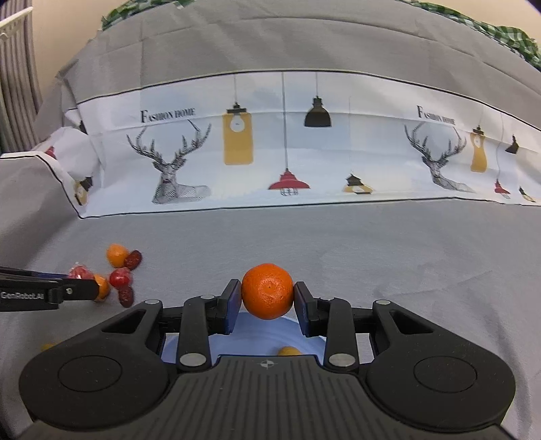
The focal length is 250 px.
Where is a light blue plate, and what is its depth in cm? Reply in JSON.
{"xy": [254, 336], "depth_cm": 24.9}
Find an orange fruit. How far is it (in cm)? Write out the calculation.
Location: (267, 286)
Edge pixels: (267, 263), (267, 319)
Size in pixels = 319 - 263 = 56 px
Actual size ≈ 3.3 cm
Distance from the camera = focal length · actual size / size in pixels = 250 · 3.3 / 56 = 14.7 cm
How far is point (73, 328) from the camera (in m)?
0.245
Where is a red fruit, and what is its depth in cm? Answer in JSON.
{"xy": [121, 277], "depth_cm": 29.6}
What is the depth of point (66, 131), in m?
0.419
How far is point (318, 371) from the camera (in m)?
0.055
